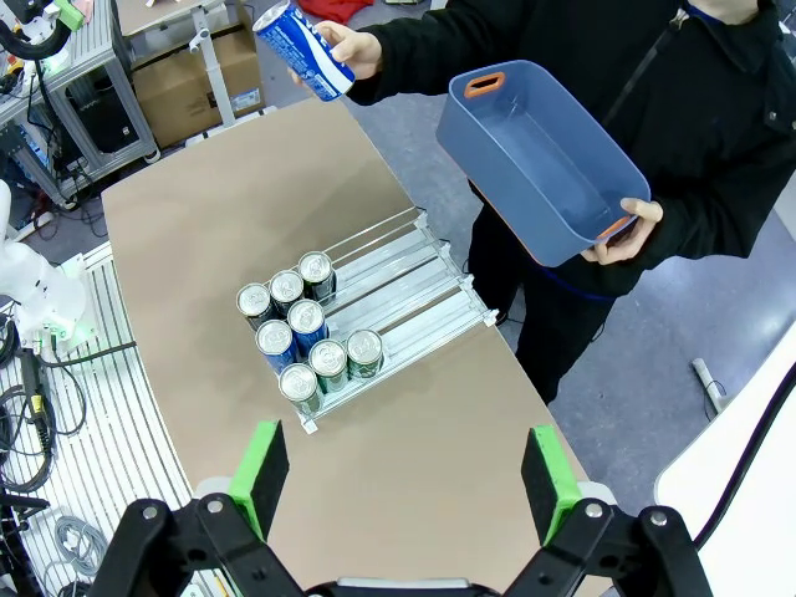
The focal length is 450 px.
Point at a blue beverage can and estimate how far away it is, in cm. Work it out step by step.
Position in the image: (275, 335)
Edge pixels: (263, 353), (291, 334)
Size in the image = √((291 − 263)² + (353 − 334)²) = 34 px
Actual size ≈ 4.7 cm
Distance from the camera = focal length × actual size ÷ size in the image = 450 × 4.7 ÷ 34 = 62.2 cm
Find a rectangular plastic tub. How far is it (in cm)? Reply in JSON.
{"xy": [529, 146], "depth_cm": 63.3}
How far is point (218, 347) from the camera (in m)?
0.736
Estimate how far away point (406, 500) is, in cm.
66.9
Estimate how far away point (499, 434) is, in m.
0.717
